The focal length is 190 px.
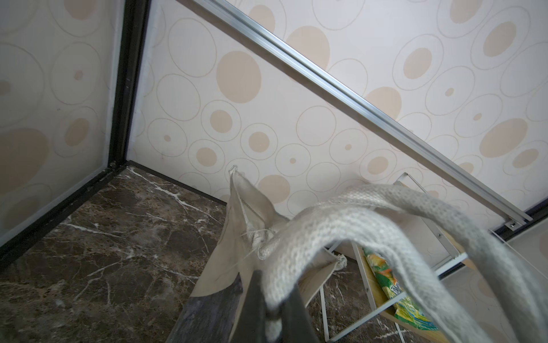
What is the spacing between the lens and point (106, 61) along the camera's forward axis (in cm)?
38.2

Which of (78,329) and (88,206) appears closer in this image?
(78,329)

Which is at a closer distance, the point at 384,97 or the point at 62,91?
the point at 62,91

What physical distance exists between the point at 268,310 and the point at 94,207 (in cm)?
48.9

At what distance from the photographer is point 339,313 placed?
51.8 centimetres

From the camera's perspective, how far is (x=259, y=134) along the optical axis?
0.522m

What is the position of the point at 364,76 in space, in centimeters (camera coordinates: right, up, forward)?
(21.5, 20.7, 44.3)

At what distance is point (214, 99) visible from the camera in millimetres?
476

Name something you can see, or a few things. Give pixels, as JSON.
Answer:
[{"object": "white strap handle", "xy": [340, 225]}]

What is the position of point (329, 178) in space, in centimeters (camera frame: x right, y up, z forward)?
(17.8, -1.9, 59.4)

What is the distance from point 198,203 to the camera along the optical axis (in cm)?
53.8

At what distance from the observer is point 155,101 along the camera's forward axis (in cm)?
47.8

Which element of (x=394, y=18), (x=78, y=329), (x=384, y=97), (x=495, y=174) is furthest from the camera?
(x=495, y=174)

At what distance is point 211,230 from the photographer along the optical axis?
499 millimetres

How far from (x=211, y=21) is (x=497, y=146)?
790mm

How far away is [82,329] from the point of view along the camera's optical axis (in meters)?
0.270

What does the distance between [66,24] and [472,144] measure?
35.30 inches

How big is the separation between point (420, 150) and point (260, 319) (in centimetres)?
59.5
